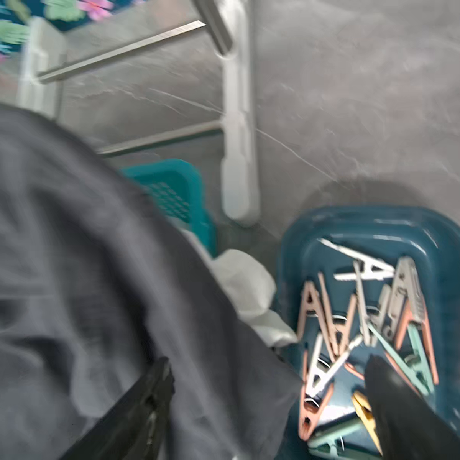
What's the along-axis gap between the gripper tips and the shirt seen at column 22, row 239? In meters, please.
0.047 meters.
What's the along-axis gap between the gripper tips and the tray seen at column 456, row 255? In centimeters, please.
12.6 centimeters.
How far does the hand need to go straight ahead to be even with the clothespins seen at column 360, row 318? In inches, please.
5.3 inches.
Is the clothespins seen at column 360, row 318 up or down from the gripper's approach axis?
Down.
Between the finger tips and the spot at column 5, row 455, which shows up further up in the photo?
The finger tips.
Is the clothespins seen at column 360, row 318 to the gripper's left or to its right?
Right.
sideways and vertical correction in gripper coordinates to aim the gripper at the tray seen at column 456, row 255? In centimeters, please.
16.4 centimeters right, 3.4 centimeters down.
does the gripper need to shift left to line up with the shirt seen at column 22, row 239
Yes.
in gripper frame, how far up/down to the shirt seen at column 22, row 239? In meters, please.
0.025 meters up.
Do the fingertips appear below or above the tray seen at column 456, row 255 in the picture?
Below.
